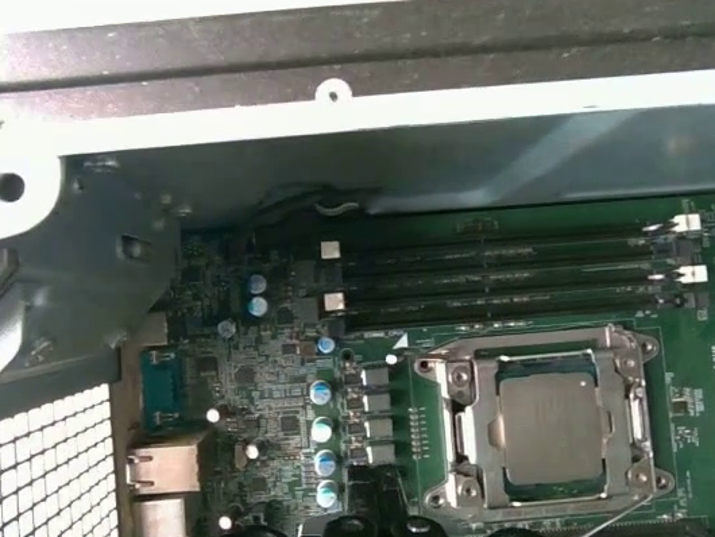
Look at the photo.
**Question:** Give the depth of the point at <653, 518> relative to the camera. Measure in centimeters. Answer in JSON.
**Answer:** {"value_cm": 22.4}

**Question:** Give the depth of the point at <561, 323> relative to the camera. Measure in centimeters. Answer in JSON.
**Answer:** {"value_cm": 22.7}

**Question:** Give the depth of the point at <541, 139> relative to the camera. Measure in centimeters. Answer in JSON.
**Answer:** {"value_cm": 14.2}

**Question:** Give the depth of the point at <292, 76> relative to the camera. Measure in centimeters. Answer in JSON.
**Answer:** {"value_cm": 7.8}

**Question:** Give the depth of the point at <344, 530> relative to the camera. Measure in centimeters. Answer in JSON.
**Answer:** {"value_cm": 10.5}

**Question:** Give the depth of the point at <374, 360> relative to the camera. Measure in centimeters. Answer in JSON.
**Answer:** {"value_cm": 22.3}

